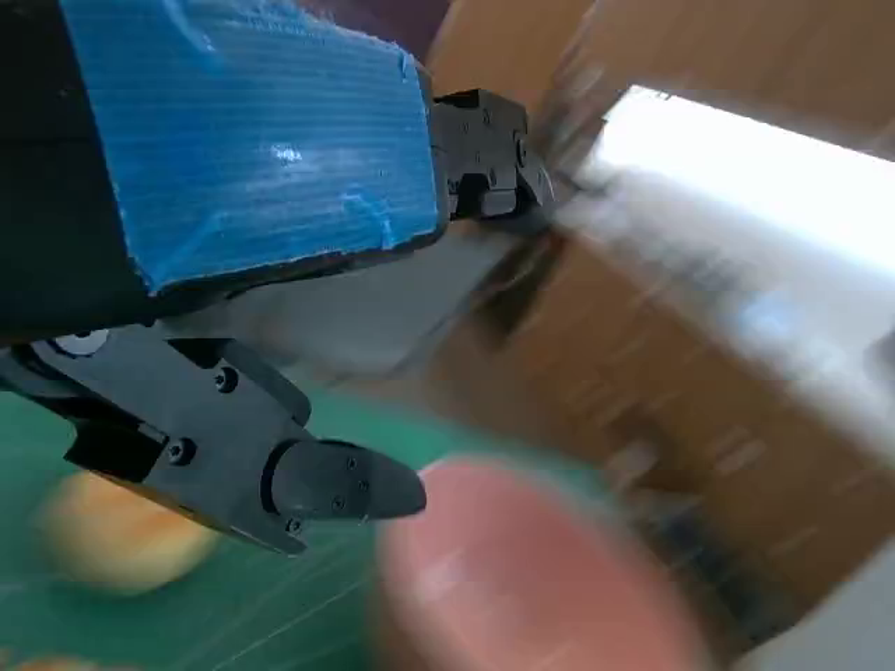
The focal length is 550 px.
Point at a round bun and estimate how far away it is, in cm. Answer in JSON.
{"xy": [119, 524], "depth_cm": 28.7}
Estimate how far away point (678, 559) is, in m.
1.62
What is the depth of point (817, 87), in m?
1.94
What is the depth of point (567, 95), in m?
3.17
